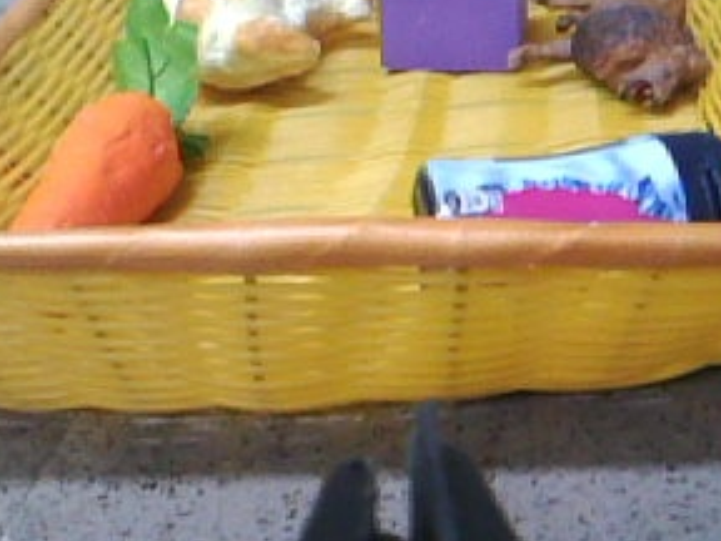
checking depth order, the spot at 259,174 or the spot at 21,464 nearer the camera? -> The spot at 21,464.
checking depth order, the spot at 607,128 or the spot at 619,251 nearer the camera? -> The spot at 619,251.
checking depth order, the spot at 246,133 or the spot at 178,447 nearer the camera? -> The spot at 178,447.
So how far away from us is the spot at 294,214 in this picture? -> 42.0 centimeters.
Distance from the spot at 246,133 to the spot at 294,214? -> 8.3 centimeters.
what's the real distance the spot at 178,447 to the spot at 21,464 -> 3.9 centimeters.
